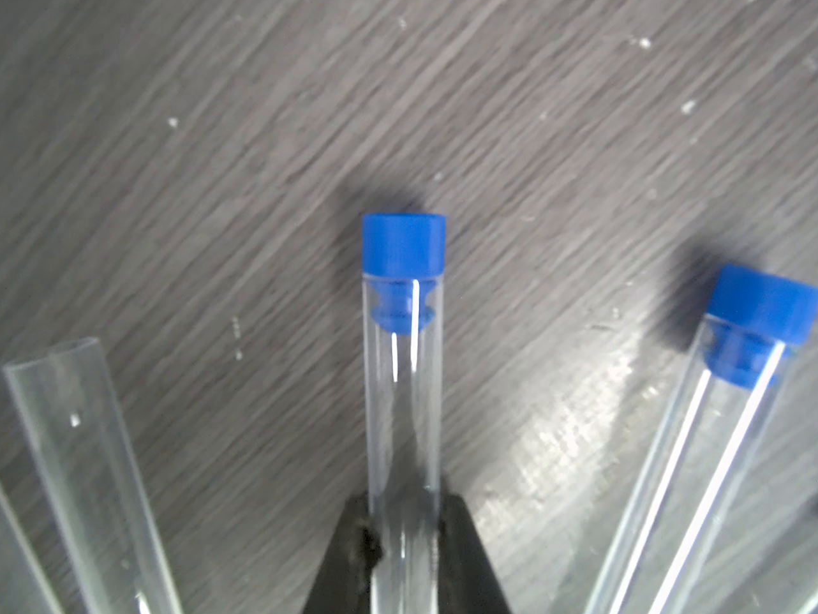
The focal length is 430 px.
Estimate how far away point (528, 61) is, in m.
0.08
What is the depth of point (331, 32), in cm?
8.0
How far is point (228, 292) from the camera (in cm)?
8.9
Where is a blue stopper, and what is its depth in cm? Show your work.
Pixel: (404, 243)
Endpoints: (365, 273), (441, 273)
Size in the image = 441 - 365 = 76 px
Actual size: about 1.4 cm
Distance from the camera = focal length * actual size / size in the image = 430 * 1.4 / 76 = 7.9 cm
